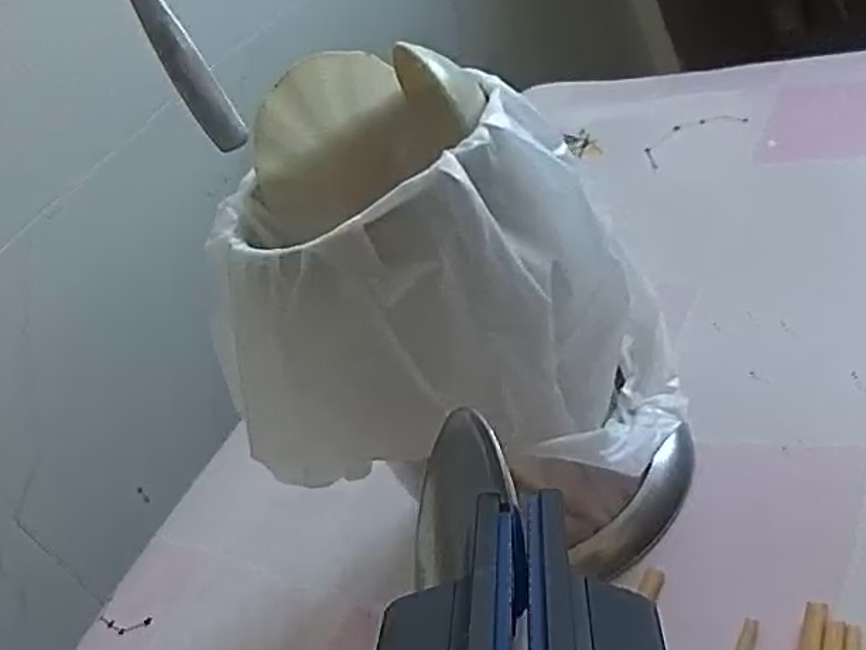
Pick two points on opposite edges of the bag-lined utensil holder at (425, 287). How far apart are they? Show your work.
Actual size ~ 16.9 cm
Edge pixels: (215, 224), (671, 358)
Size in pixels = sqrt((671 - 215)**2 + (358 - 224)**2) = 475 px
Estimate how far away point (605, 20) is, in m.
1.25
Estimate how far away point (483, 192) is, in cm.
23.6
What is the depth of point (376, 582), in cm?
35.1
